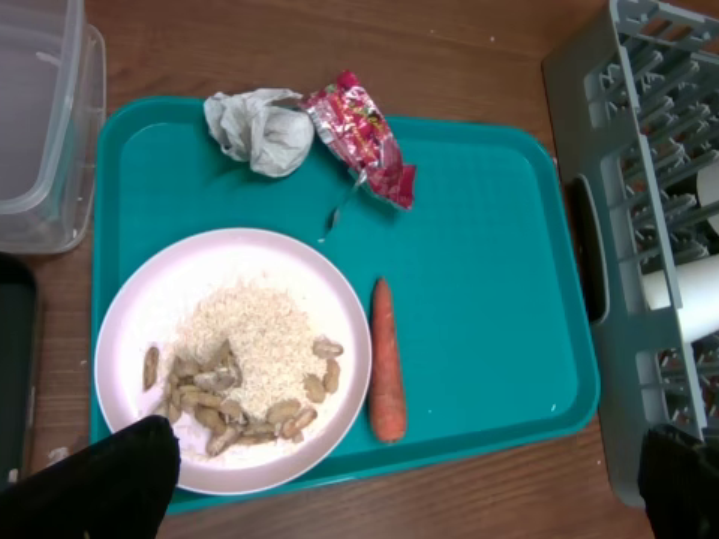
Is the white tissue leftward or rightward of the gripper?
=> left
In the end effector frame, what up/down move lines me up with the white tissue? Give it in m.
=> up: 0.006
How much do the fingers need to go left or right to get in line with the teal tray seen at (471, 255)? Give it in m.
=> right: 0.057
Sideways, where's the orange-brown stick compared to the fingertips? Give it in m.
=> left: 0.018
Should the TCP slide left or right to align with the white plate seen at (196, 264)?
=> left
